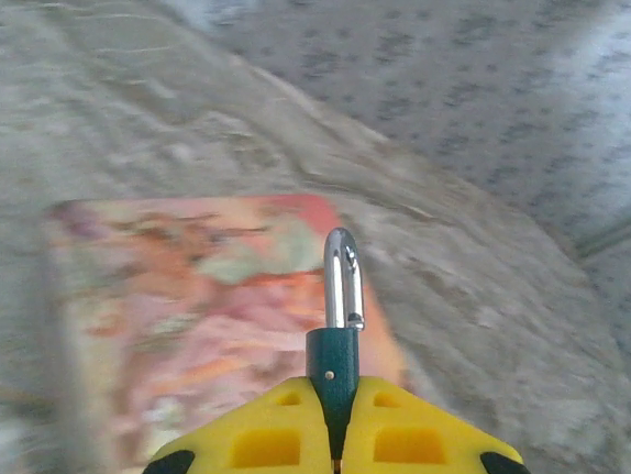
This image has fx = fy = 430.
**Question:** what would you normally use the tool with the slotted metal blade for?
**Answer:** It's normally used for peeling vegetables and fruit.

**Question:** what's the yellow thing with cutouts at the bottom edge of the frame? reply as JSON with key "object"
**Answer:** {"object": "gripper fingers"}

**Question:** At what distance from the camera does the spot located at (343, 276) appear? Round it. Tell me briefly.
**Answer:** 9 centimeters from the camera.

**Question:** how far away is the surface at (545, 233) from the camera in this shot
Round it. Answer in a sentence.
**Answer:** I'd say 75 centimeters.

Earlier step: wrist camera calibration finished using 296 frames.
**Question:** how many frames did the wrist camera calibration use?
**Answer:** The calibration used 296 frames.

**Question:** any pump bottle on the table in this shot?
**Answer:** No, no pump bottle.

